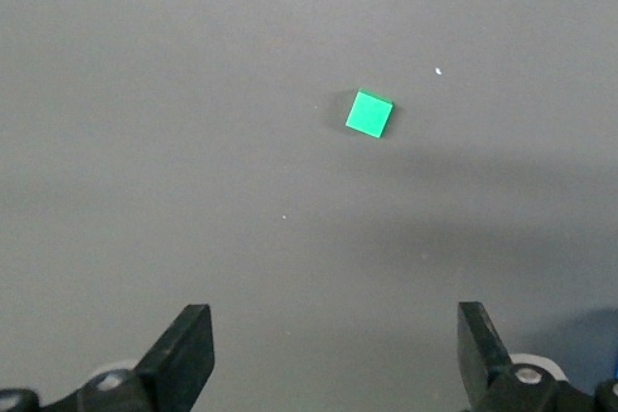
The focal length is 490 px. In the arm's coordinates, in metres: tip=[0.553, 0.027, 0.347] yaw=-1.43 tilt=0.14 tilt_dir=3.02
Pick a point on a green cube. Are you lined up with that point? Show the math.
Green cube: at (370, 110)
Going straight down, the gripper lands at: (369, 141)
Error right in the image ~ 0.002 m
Error up in the image ~ 0.035 m
Image right, in the arm's axes = (cos(yaw), sin(yaw)) = (cos(-1.43), sin(-1.43)) = (0.140, -0.990)
Image up, in the arm's axes = (-sin(yaw), cos(yaw)) = (0.990, 0.140)
Move = error right * image right + error up * image up = 0.002 * (0.140, -0.990) + 0.035 * (0.990, 0.140) = (0.035, 0.003) m
New position = tip + move = (0.553, 0.027) + (0.035, 0.003) = (0.588, 0.030) m
Distance to move = sqrt(0.035**2 + 0.003**2) = 0.035 m
Lined up (within 0.02 m)? 0.035 >= 0.02, so no
